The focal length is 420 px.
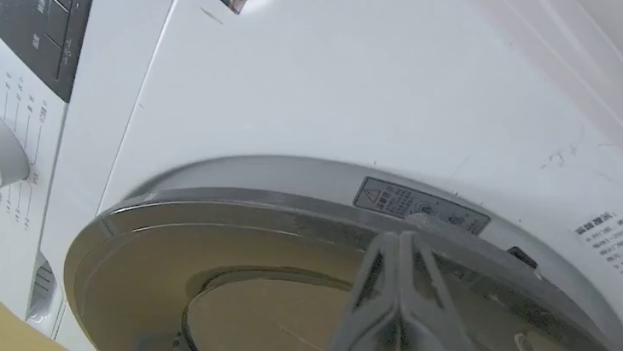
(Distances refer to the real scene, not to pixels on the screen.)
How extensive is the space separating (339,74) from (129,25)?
0.117 metres

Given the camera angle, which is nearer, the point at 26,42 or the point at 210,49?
the point at 210,49

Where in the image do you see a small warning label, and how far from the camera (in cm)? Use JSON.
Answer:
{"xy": [422, 206], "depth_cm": 22.6}

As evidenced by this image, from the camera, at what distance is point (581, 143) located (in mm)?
180

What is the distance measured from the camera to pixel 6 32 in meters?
0.304

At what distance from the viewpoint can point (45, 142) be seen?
344mm

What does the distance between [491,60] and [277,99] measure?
0.360 ft

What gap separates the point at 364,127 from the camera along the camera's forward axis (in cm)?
22.1

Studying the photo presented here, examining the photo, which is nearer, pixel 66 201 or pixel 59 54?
pixel 59 54

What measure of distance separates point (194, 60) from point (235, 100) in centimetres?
2.8

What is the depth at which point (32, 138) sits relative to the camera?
352 mm

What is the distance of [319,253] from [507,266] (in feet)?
0.335

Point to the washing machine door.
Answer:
(231, 328)

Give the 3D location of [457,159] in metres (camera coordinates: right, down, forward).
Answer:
(0.074, -0.009, 0.209)

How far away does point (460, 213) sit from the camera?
22.1 centimetres

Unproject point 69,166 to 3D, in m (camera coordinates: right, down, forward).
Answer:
(-0.175, -0.005, 0.345)

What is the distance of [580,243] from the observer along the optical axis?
20.7 centimetres

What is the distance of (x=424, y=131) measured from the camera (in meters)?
0.208

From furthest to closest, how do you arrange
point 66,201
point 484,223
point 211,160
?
1. point 66,201
2. point 211,160
3. point 484,223
